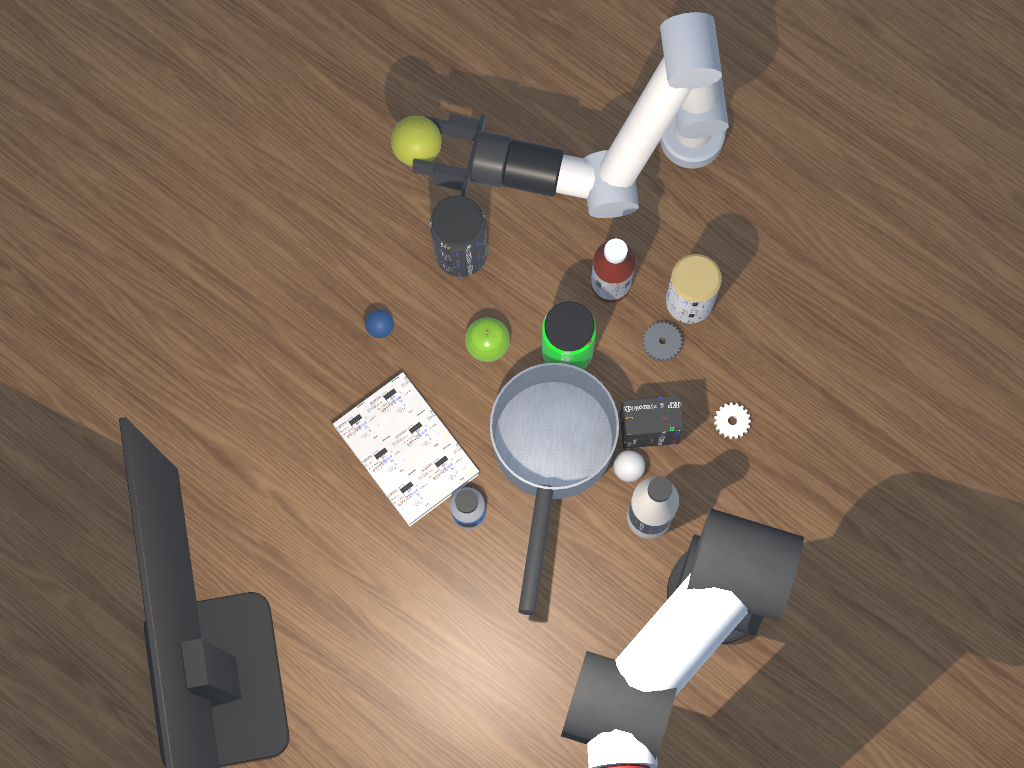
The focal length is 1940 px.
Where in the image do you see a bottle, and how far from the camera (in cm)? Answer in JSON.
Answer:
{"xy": [653, 507], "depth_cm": 244.1}

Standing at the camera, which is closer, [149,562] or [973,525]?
[149,562]

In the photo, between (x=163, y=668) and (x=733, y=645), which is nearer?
(x=163, y=668)

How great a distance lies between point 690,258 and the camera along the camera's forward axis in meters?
2.57

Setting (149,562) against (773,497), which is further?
(773,497)

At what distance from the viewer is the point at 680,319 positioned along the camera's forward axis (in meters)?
2.66

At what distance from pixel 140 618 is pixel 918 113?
1.28 m

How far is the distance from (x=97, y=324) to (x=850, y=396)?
1041 millimetres

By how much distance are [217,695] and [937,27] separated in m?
1.37

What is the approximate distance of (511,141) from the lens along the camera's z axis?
8.564 feet

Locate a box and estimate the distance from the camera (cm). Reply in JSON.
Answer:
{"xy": [651, 422], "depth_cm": 254.8}

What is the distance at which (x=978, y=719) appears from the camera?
2553mm

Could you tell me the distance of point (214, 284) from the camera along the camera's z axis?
269.3 cm

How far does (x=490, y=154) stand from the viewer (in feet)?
8.51

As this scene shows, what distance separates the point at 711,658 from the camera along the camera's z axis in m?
2.57

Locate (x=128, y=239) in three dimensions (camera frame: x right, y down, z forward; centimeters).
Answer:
(-53.6, -20.2, 270.9)

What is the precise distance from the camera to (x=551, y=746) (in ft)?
8.37

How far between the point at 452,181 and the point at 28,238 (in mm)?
610

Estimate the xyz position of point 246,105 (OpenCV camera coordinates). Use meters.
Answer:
(-0.377, -0.395, 2.751)
